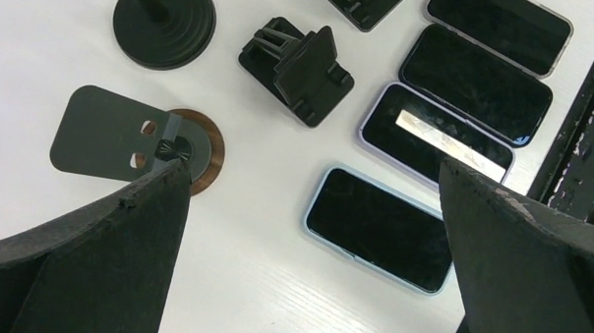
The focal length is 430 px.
Q1. how far left or right do the fingers have to go to be in line with the black folding stand at pixel (165, 13)
[inches] Roughly is fine. Positive means left.
A1. 6

Q2. How far forward must the end effector still travel before its fingertips draw even with the dark phone at pixel (448, 70) in inches? Roughly is fine.
A2. 9

Q3. Along the tool's pointing axis, how far past the tip is the black folding stand at pixel (165, 13) in inches? Roughly is fine.
A3. 12

Q4. Determine if the black phone stand at pixel (286, 58) is positioned left of the end effector. Yes or no?
A4. yes

Q5. What is the projected distance from the fingertips to the black phone stand at pixel (286, 58) along the approach direction in inches? Roughly is fine.
A5. 8

